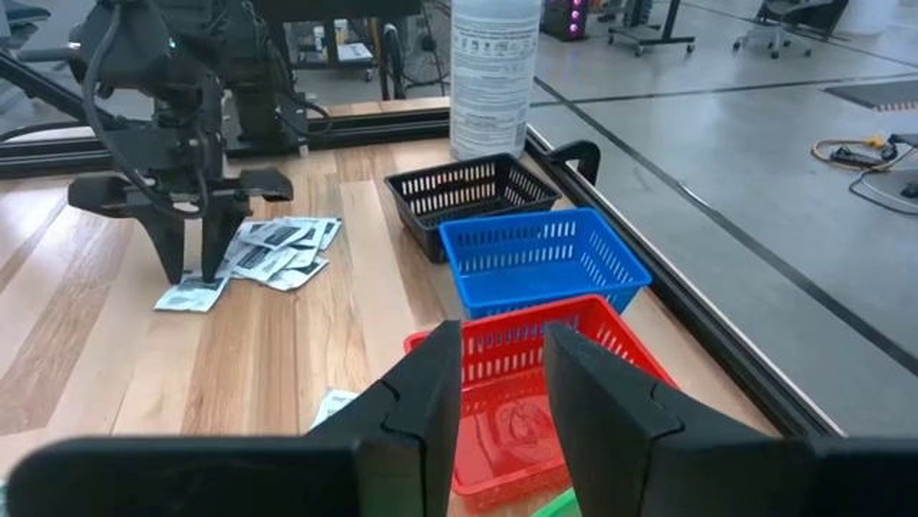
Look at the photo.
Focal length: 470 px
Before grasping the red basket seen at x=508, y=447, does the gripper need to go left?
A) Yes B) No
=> B
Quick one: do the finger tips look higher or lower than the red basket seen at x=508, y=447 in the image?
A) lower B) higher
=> B
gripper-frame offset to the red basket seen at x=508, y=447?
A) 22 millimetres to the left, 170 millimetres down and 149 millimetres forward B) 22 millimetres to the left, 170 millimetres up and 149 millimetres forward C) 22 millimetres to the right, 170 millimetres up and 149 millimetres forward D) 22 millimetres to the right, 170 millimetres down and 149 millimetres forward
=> D
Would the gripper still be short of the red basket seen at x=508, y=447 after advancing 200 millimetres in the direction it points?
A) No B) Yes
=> A
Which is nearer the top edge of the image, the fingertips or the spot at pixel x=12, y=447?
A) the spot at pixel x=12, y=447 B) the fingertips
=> B
